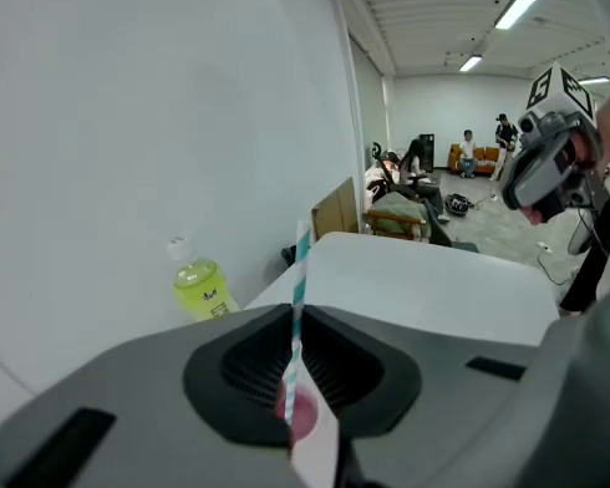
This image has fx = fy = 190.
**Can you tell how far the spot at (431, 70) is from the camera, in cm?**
269.4 cm

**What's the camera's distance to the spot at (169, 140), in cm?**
28.4 cm

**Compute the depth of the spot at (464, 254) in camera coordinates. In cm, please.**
40.0 cm

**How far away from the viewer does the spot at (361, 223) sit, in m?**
1.504 m

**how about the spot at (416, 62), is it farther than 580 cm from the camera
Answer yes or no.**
no

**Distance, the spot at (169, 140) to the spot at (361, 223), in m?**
1.424 m

